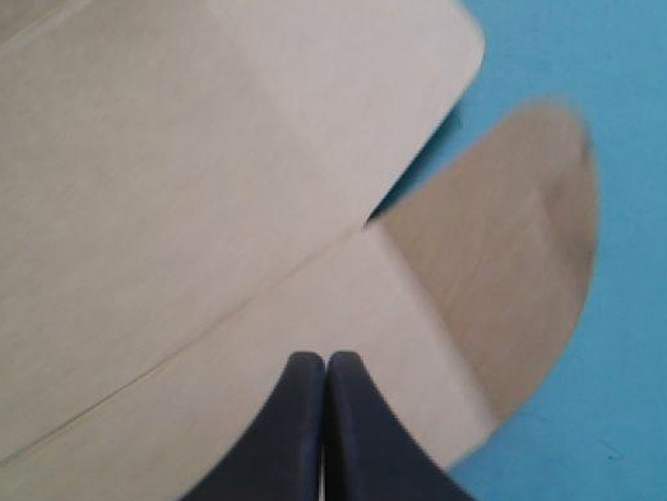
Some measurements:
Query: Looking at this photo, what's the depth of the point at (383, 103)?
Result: Somewhere near 0.325 m.
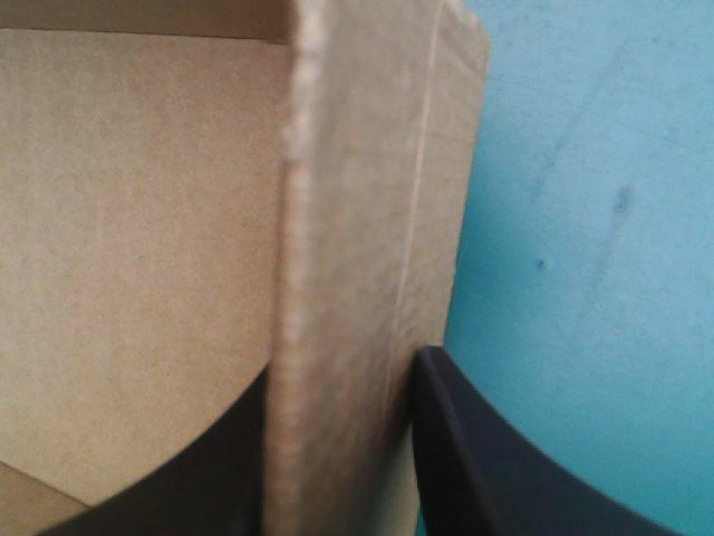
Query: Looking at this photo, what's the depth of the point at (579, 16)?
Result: Somewhere near 0.205 m.
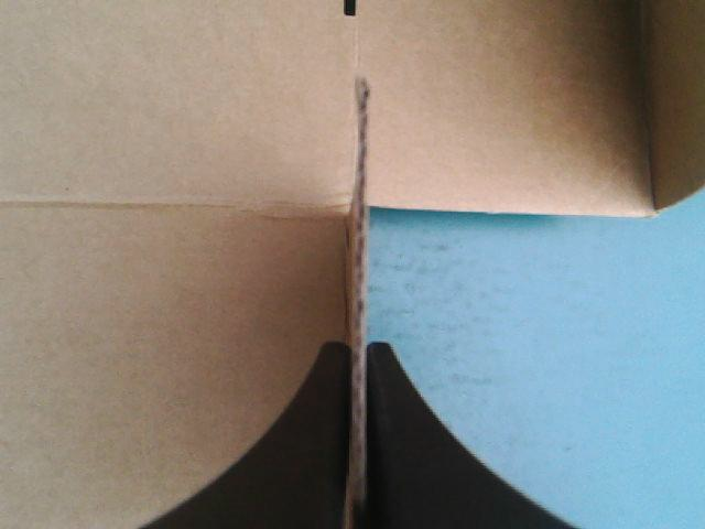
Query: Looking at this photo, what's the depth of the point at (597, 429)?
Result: Somewhere near 0.204 m.
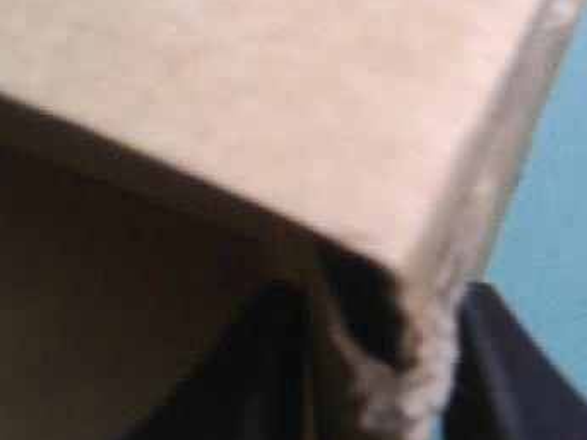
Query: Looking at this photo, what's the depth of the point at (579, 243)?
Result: Somewhere near 0.280 m.
